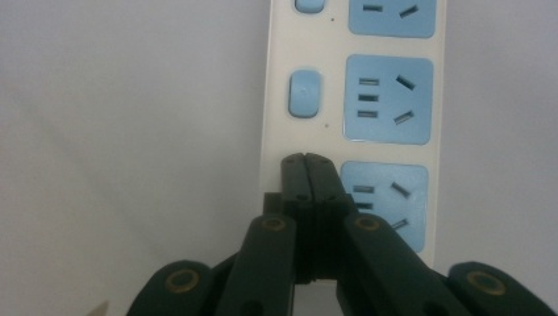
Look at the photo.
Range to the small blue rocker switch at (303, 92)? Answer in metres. 0.113
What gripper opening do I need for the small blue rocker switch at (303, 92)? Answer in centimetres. 1.2
